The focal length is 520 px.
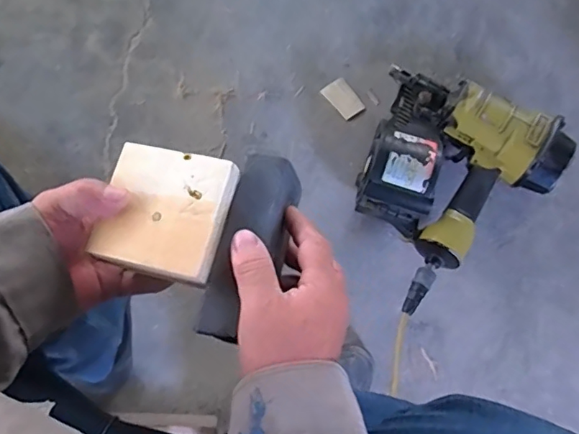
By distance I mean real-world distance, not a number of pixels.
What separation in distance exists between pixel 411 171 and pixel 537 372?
1.231 ft

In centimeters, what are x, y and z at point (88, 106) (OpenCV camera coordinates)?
(-33.9, -18.6, 87.9)

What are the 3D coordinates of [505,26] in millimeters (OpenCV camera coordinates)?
(405, -357, 983)

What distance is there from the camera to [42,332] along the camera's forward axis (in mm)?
390

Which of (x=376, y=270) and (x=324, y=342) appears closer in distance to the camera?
(x=324, y=342)

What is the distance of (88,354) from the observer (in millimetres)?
647

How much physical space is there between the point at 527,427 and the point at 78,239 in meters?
0.359

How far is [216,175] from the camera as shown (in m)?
0.387

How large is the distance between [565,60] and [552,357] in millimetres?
537

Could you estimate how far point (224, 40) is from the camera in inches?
36.84

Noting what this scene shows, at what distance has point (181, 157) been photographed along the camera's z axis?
0.396m

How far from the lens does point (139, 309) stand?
787 mm

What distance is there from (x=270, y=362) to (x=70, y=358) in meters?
0.401

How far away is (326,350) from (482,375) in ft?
1.794

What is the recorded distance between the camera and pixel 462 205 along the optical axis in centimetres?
79.8

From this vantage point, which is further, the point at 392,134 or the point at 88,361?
the point at 392,134

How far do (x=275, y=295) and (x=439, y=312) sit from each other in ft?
1.771

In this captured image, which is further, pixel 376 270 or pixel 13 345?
pixel 376 270

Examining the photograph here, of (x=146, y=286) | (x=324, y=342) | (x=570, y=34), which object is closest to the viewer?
(x=324, y=342)

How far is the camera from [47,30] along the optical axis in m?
0.937

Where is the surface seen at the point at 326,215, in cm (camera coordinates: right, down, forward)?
(6.0, -0.2, 85.7)

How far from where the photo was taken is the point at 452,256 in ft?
2.512

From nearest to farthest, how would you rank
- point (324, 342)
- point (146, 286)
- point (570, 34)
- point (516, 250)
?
point (324, 342) → point (146, 286) → point (516, 250) → point (570, 34)
